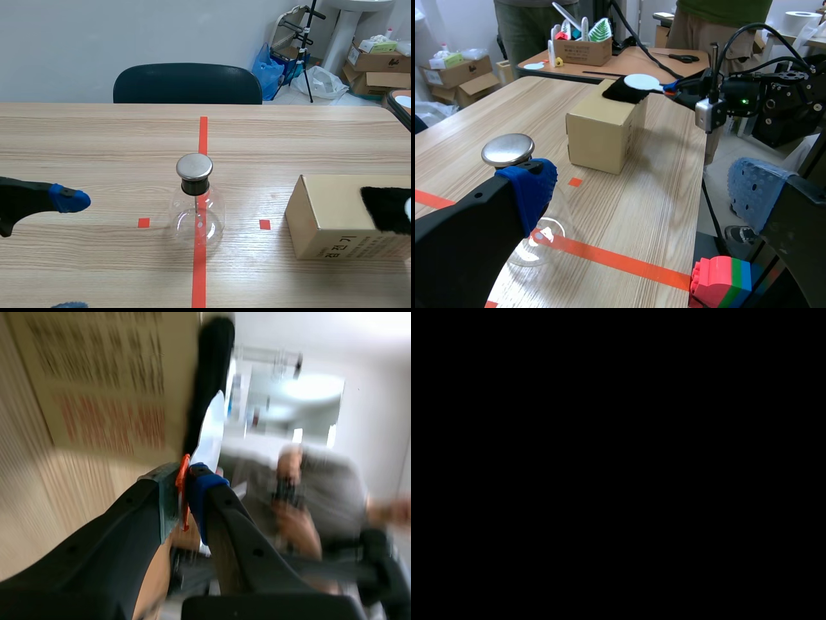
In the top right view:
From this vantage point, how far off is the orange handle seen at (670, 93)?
46.9 centimetres
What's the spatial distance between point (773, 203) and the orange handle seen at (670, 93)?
40.6 centimetres
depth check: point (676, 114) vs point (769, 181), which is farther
point (676, 114)
